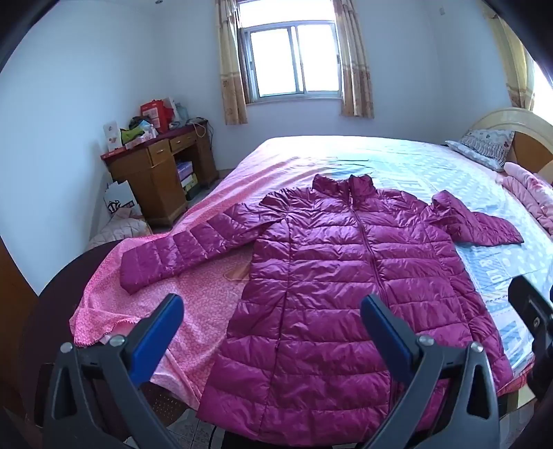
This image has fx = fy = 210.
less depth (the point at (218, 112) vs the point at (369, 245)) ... The point at (369, 245)
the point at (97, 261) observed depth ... 38.8 cm
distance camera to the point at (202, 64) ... 175.2 cm
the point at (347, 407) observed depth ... 15.9 cm
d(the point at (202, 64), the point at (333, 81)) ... 151.1 cm
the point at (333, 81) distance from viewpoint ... 178.8 cm
